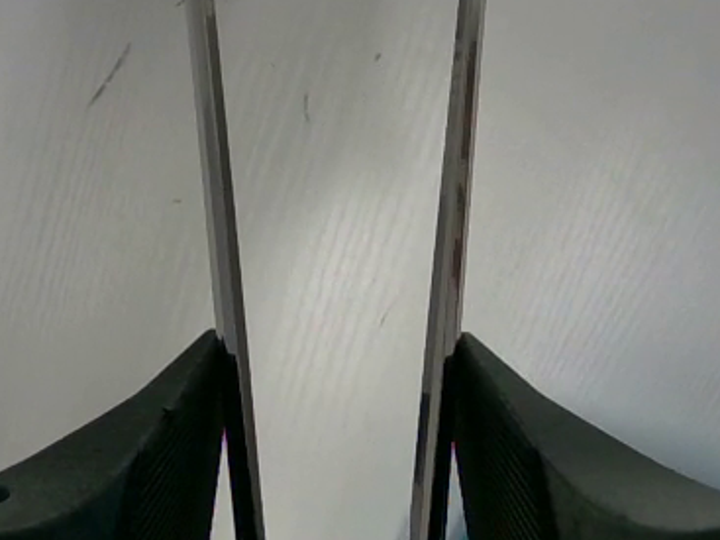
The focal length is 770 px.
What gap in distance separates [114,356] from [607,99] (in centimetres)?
19.8

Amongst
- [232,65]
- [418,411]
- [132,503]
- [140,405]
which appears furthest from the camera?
[418,411]

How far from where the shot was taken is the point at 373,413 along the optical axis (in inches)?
11.77

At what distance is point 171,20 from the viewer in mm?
245

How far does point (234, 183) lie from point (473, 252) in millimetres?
88

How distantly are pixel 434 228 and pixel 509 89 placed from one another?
0.177ft

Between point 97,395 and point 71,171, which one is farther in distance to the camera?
point 97,395

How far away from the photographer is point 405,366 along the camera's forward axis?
0.959ft

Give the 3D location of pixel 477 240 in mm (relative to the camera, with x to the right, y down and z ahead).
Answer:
(42, -11, 276)

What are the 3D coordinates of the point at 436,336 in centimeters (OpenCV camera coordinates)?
(2.8, 2.5, 28.8)

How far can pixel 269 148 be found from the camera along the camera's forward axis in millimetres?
261

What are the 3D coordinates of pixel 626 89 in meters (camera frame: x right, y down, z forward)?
(0.090, -0.061, 0.259)

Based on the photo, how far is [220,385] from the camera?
0.132m

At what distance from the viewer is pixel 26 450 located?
0.978 feet

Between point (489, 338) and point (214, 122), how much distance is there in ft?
0.416

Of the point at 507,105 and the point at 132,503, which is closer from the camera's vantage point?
the point at 132,503

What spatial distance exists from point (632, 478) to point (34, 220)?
23.5cm

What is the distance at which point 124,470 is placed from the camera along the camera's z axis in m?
0.084

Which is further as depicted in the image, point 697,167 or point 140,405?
point 697,167

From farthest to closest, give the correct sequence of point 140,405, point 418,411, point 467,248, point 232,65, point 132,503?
point 418,411, point 467,248, point 232,65, point 140,405, point 132,503

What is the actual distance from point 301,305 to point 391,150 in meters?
0.065

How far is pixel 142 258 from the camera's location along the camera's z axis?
273mm

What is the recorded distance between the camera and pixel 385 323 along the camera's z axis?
286mm
